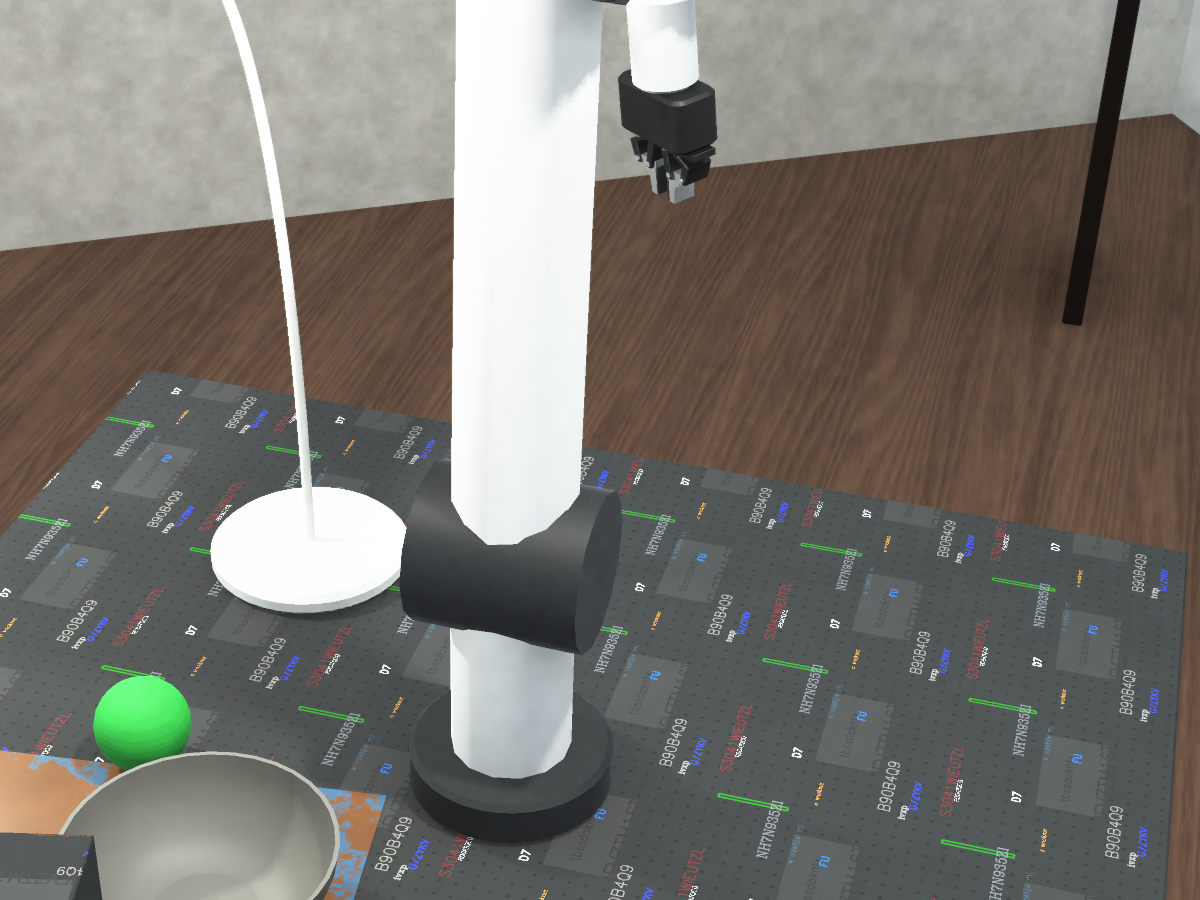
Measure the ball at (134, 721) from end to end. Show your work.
True size ≈ 6.6 cm
Edge pixels: (94, 734), (187, 706)
Size in pixels = √((187 − 94)² + (734 − 706)²) = 97 px
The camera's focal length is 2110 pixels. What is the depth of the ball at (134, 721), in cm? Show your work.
Distance = focal length × true size ÷ size in pixels = 2110 × 6.6 ÷ 97 = 143.6 cm
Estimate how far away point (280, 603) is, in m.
1.624
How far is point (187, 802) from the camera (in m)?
1.408
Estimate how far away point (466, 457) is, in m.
1.310
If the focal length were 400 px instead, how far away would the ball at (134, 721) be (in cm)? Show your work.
Distance = focal length × true size ÷ size in pixels = 400 × 6.6 ÷ 97 = 27.2 cm
